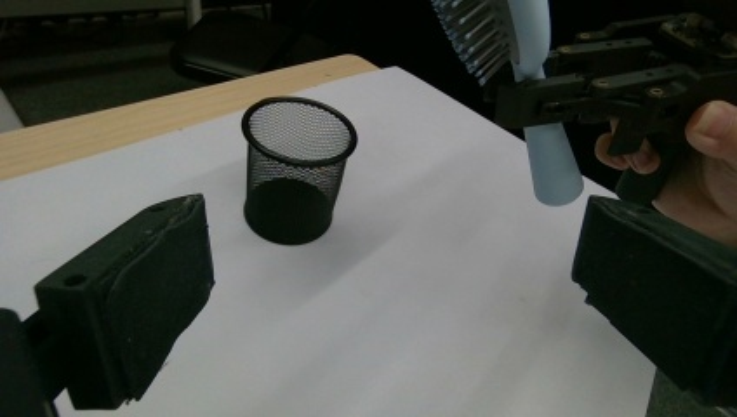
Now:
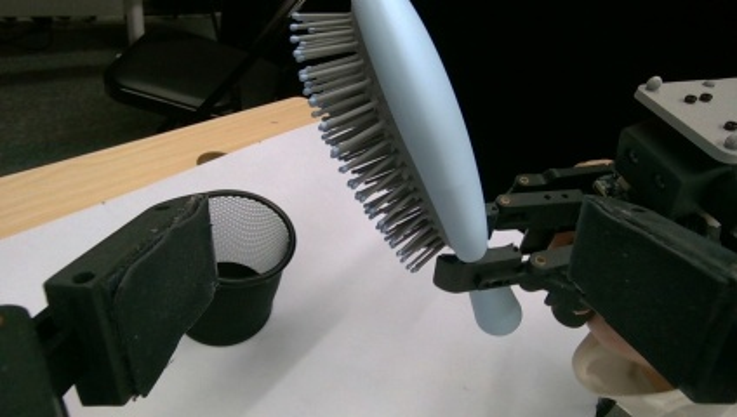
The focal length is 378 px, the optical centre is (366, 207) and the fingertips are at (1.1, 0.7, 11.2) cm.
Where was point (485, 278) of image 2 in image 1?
[547, 103]
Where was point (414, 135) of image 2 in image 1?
out of view
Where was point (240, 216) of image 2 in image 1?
[302, 121]
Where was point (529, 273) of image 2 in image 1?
[591, 97]
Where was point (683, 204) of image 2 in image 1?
out of view
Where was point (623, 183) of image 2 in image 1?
[694, 19]
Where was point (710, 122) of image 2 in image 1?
out of view
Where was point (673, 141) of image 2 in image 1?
out of view
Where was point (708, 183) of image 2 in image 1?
out of view
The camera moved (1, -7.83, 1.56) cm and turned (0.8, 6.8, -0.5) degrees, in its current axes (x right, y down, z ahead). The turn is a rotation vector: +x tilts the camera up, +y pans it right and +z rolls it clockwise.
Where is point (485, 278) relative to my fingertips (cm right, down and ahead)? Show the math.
Match in image 1: (547, 103)
Lens distortion: small
Without the rotation = (547, 103) rotated by (-0.8, -6.8, 0.5) degrees = (495, 115)
Shift in y = 115 − 278 = -163 px
Pixels from centre = 115 − 207 = -92 px
Depth = (focal length × move down − pixels from centre × move ahead) ÷ shift = (378 × (-7.83) − (-92) × 1.56) ÷ (-163) = (-2959.74 − (-143.52)) ÷ (-163) = -2816.22 ÷ (-163) = 17.3 cm
Right of the camera = (x − centre x) × depth ÷ focal length = (485 − 366) × 17.3 ÷ 378 = 5.4 cm
Down from the camera = (y − centre y) × depth ÷ focal length = (278 − 207) × 17.3 ÷ 378 = 3.2 cm
Offset = (right, down, depth) − fingertips = (5.4, 3.2, 17.3) − (1.1, 0.7, 11.2) = (4.3, 2.5, 6.1) cm
Would the fingertips close on that exact spot? no
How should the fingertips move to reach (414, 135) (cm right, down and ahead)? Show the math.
Match in image 1: out of view, so can't triangulate
Estimated depth ≈ 12.6 cm
Right of the camera = (x − centre x) × depth ÷ focal length = (414 − 366) × 12.6 ÷ 378 = 1.6 cm
Down from the camera = (y − centre y) × depth ÷ focal length = (135 − 207) × 12.6 ÷ 378 = -2.4 cm
Offset = (right, down, depth) − fingertips = (1.6, -2.4, 12.6) − (1.1, 0.7, 11.2) = (0.5, -3.1, 1.4) cm
Would the fingertips close on that exact spot? no
